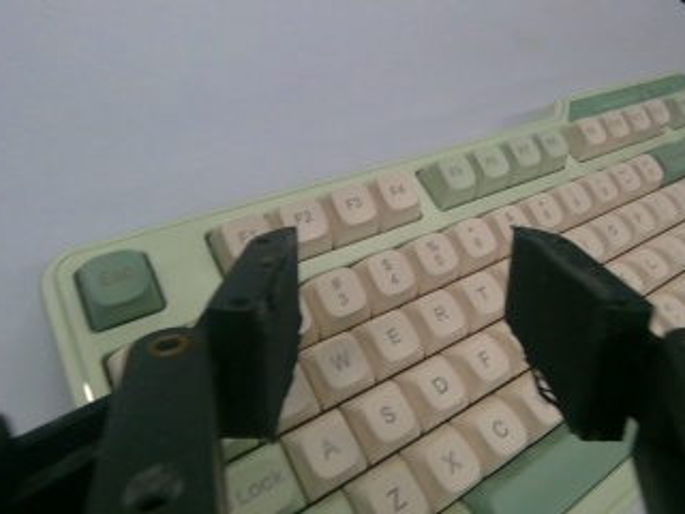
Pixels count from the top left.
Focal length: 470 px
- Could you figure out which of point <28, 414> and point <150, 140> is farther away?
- point <150, 140>
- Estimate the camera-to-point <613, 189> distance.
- 19.8 centimeters
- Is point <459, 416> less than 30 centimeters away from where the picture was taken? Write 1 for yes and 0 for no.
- 1
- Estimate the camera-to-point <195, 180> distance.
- 19.9 centimeters
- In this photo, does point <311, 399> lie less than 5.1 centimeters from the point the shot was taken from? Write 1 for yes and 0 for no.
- 0
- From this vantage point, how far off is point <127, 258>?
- 12.8 centimeters
